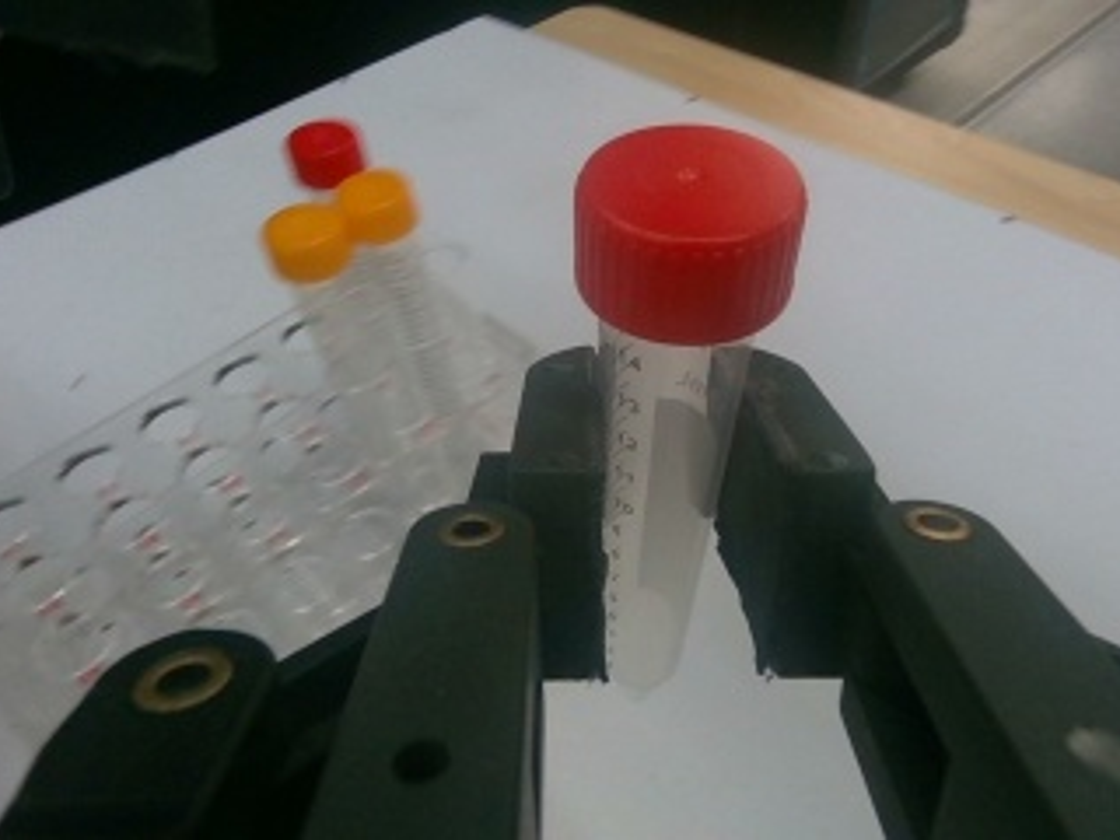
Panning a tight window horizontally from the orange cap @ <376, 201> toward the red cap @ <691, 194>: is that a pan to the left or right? right
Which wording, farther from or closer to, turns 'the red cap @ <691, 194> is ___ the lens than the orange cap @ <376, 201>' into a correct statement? closer to
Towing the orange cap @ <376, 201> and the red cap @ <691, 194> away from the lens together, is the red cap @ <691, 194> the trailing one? yes
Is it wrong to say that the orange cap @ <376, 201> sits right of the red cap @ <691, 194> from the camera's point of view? yes
